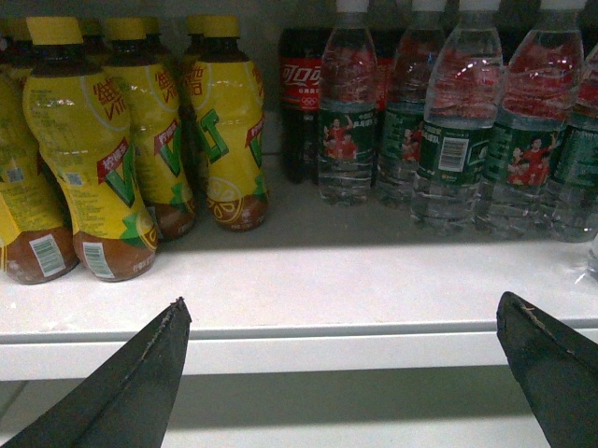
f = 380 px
> Say the depth of the surface at column 183, row 250.
It's 0.379 metres away.
> Say the depth of the surface at column 129, row 193.
It's 0.306 metres away.
> Say the depth of the surface at column 555, row 22.
It's 0.313 metres away.
> Say the depth of the surface at column 79, row 210.
It's 0.292 metres away.
> Say the depth of the surface at column 213, row 359.
It's 0.284 metres away.
> Say the depth of the surface at column 42, row 209.
It's 0.298 metres away.
